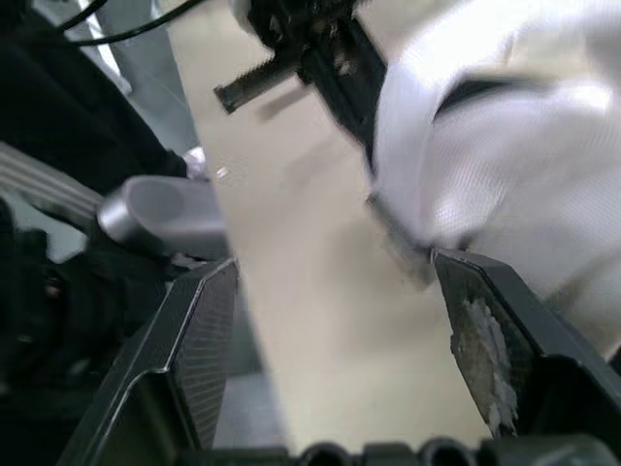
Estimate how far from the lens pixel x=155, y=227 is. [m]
0.380 metres.
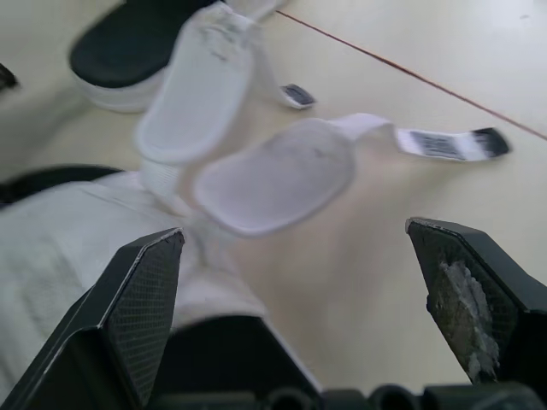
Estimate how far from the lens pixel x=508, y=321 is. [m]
0.060 metres.
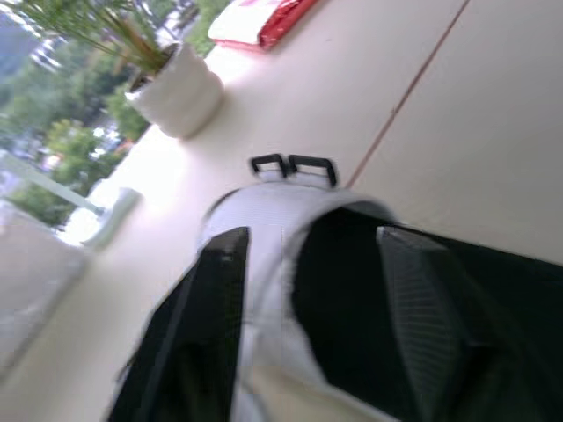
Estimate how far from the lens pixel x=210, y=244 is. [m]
0.080 metres.
